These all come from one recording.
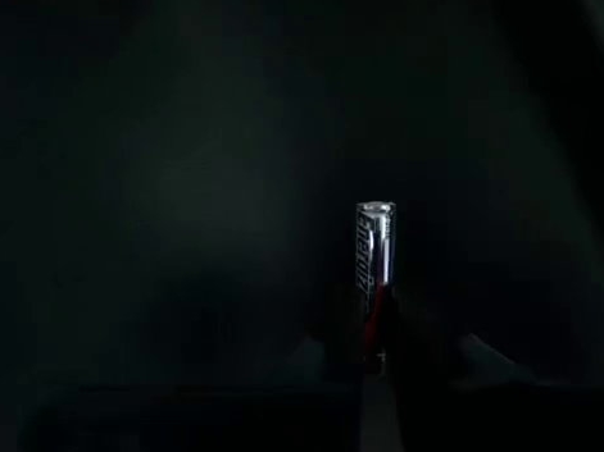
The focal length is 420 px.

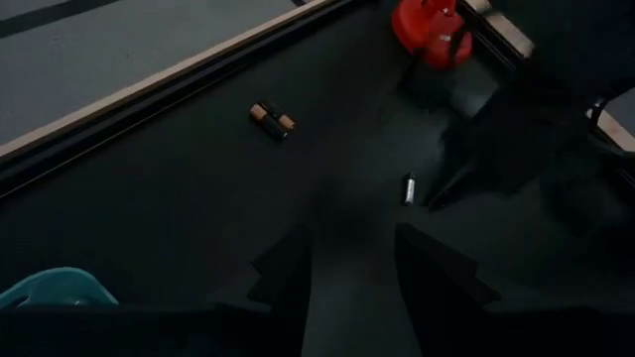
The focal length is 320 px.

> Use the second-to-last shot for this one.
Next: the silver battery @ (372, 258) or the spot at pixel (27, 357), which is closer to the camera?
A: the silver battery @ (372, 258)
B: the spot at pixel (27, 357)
A: the silver battery @ (372, 258)
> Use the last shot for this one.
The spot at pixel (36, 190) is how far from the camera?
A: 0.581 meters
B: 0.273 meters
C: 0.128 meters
B: 0.273 meters
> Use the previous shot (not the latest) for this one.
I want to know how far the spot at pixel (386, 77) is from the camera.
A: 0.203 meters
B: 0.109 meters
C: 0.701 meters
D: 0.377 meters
B: 0.109 meters
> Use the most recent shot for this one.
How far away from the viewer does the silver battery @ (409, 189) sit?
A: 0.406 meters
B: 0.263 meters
A: 0.406 meters
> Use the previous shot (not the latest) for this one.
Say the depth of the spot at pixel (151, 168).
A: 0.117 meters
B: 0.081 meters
A: 0.117 meters
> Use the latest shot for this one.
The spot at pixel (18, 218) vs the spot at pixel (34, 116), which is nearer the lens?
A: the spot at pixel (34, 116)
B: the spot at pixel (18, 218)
B: the spot at pixel (18, 218)
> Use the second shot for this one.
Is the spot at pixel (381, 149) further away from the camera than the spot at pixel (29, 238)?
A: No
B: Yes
B: Yes
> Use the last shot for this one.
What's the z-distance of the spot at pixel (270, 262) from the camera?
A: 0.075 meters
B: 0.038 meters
A: 0.075 meters
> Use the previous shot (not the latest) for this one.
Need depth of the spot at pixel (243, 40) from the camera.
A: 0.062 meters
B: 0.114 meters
B: 0.114 meters
